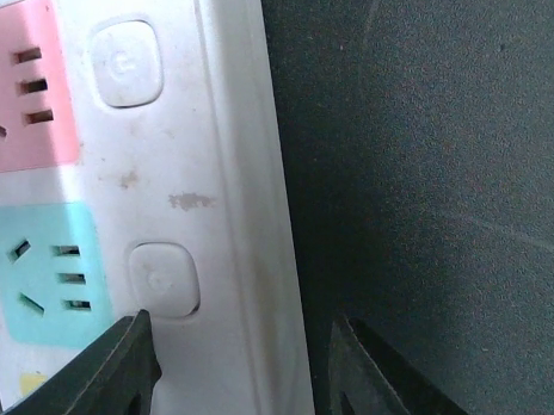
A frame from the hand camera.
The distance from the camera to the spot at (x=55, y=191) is 92 millimetres.
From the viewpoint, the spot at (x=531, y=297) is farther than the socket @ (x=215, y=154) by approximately 21 millimetres.
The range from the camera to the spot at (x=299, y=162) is 109 millimetres.
